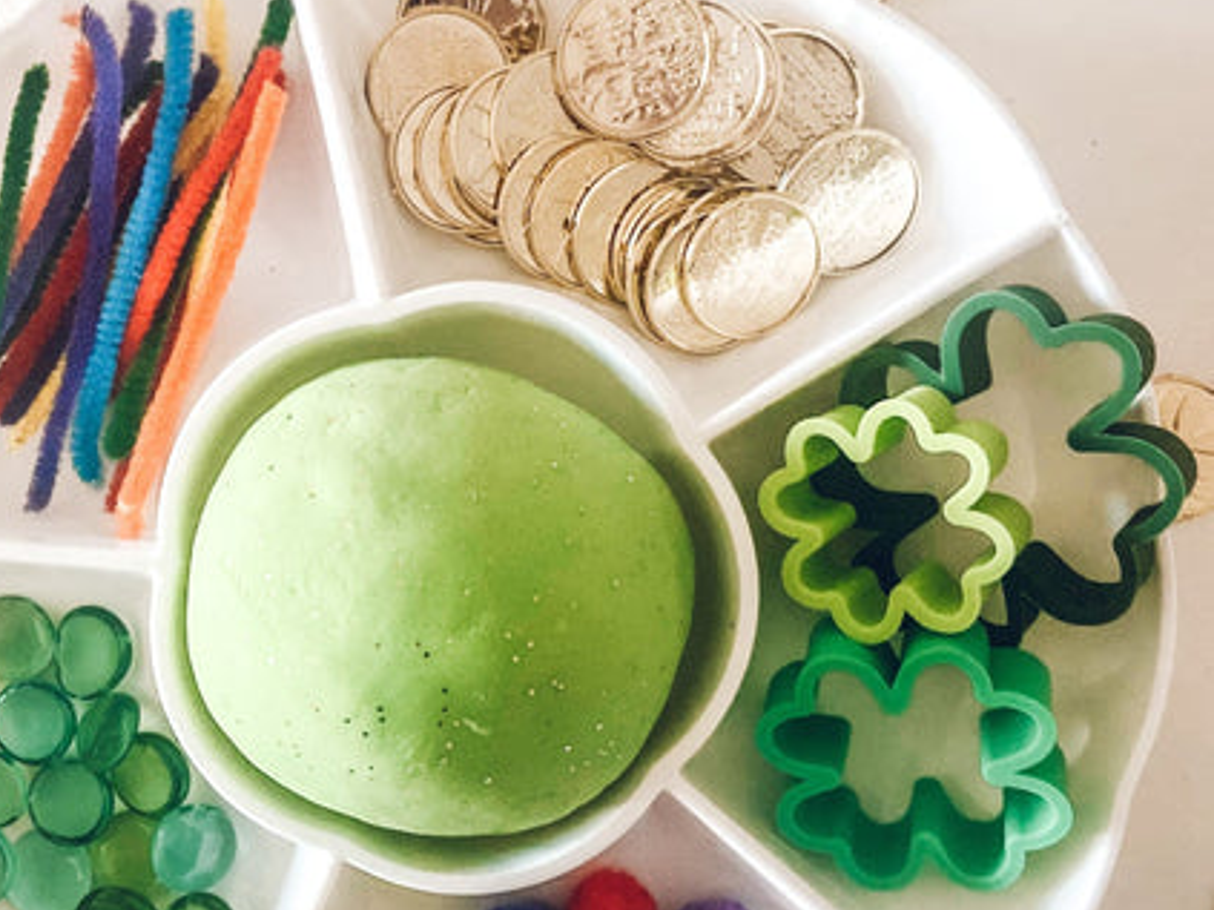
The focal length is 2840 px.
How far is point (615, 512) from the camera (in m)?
0.560
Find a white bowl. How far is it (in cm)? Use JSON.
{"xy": [308, 908], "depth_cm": 59.4}
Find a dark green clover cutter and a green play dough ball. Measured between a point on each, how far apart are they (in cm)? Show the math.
Dark green clover cutter: at (1083, 434), depth ≈ 57.4 cm
Green play dough ball: at (440, 595), depth ≈ 54.8 cm
Offset in the image plane ≈ 13.4 cm
Depth offset = 57.4 − 54.8 = 2.6 cm
Straight-line distance = √(offset in the image plane² + depth offset²) = √(13.4² + 2.6²) = 13.6 cm
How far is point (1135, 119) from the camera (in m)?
0.655
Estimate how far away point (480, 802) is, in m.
0.565
